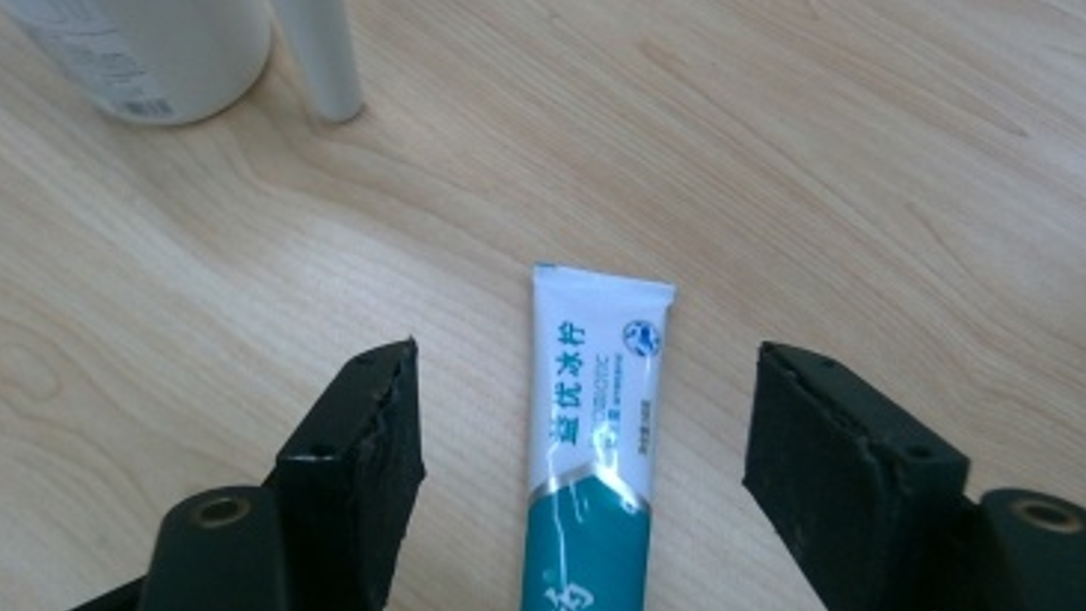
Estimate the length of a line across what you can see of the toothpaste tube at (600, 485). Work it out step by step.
Actual size ~ 3.4 cm
Endpoints: (529, 483), (650, 488)
Size in the image = sqrt((650 - 529)**2 + (488 - 483)**2) = 121 px
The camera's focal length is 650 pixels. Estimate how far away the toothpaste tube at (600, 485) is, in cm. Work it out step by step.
Depth = focal length * actual size / size in the image = 650 * 3.4 / 121 = 18.3 cm
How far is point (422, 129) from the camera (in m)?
0.23
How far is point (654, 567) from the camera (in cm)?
19.1
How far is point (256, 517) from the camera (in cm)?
6.6
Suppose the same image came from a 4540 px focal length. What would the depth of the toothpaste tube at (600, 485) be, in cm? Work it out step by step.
Depth = focal length * actual size / size in the image = 4540 * 3.4 / 121 = 127.6 cm
